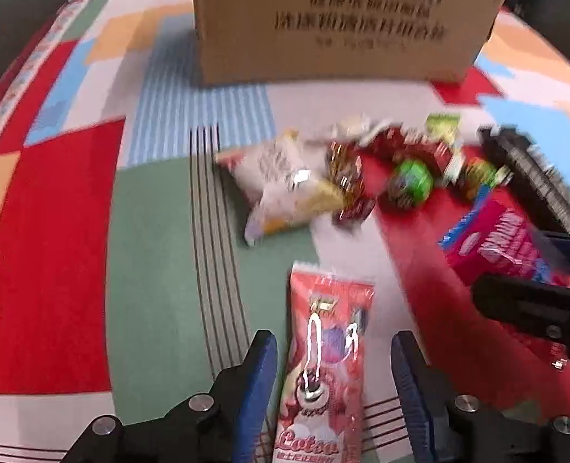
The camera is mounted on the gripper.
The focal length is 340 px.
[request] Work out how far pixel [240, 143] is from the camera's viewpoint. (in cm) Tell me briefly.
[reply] Roughly 21.0 cm from the viewpoint.
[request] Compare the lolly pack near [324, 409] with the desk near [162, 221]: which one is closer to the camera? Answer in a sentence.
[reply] The lolly pack is closer.
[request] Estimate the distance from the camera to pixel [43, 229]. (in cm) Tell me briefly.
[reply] About 17.3 cm from the camera.
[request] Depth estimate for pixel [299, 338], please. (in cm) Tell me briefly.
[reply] Somewhere near 14.0 cm.
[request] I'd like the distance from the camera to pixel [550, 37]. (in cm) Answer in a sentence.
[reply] The depth is 106.3 cm.
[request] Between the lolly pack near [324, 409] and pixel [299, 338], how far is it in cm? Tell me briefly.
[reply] Just about 3.2 cm.
